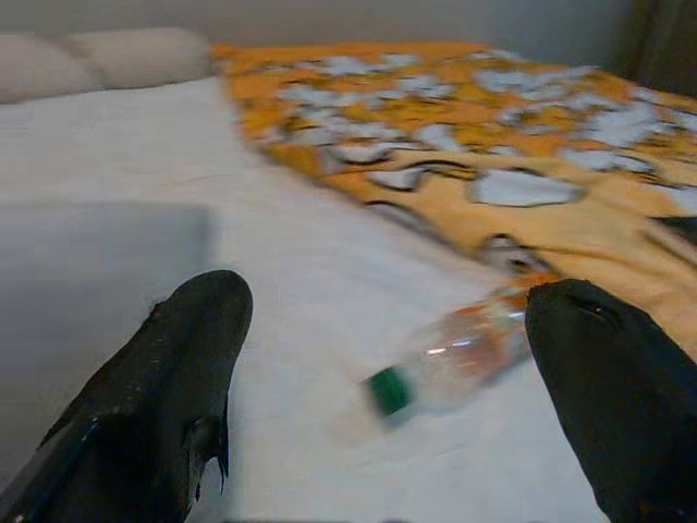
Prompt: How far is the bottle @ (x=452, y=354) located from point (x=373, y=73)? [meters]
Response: Straight-line distance, the bottle @ (x=452, y=354) to point (x=373, y=73): 0.817m.

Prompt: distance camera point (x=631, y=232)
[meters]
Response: The distance between the lens and point (x=631, y=232) is 0.432m.

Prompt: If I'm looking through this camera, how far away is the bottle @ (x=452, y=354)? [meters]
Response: The camera is separated from the bottle @ (x=452, y=354) by 0.354m.

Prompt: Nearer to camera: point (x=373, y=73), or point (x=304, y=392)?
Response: Looking at point (x=373, y=73) and point (x=304, y=392), the camera sits closer to point (x=304, y=392).

